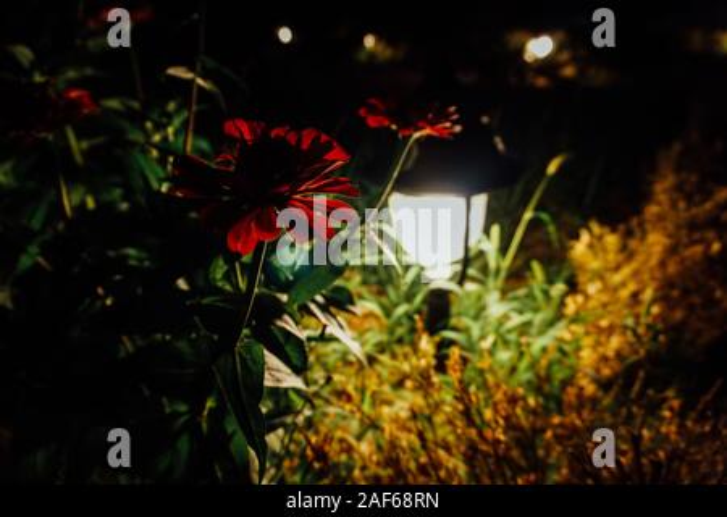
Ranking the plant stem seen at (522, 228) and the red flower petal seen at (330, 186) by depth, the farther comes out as the plant stem.
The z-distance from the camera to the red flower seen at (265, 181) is 0.391 m.
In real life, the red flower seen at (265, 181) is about 0.087 m long.
